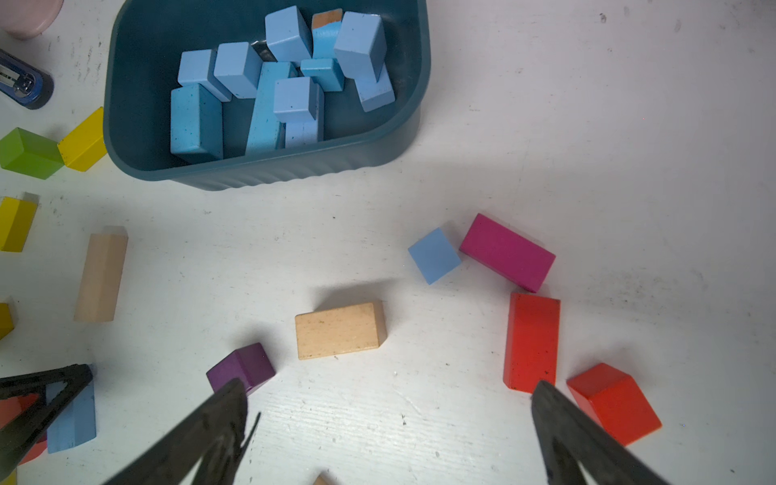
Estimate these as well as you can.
Approaching the red block at pixel (610, 398) to sweep it over to the plain wood block at pixel (340, 330): come at it from the right or left, in camera terms? -> Right.
If the image is given a quarter turn clockwise, would the plain wood block at pixel (340, 330) end up below or above the red block at pixel (610, 398)? -> Above.
If rows were numbered upward starting from the bottom edge, which of the pink block at pixel (502, 249) or the plain wood block at pixel (340, 330) would be in a lower-numbered row? -> The plain wood block.
